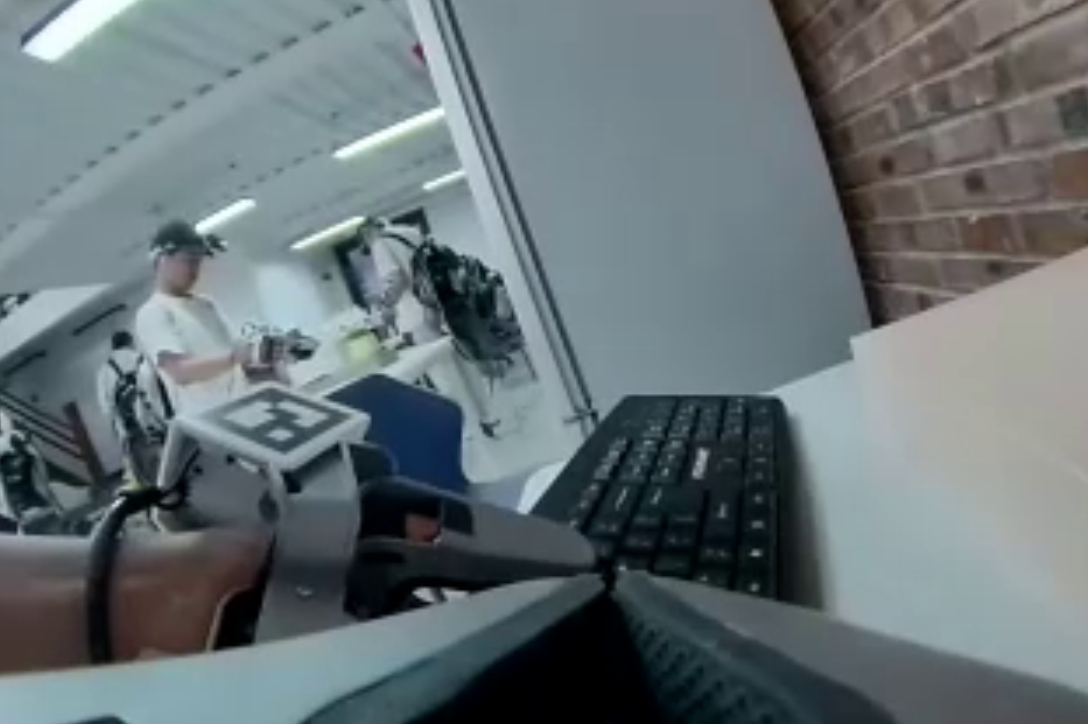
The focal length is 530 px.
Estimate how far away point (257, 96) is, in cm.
308.6
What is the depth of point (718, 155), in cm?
80.9
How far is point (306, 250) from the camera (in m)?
3.876
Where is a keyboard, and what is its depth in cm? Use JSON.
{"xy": [683, 473], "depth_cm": 32.9}
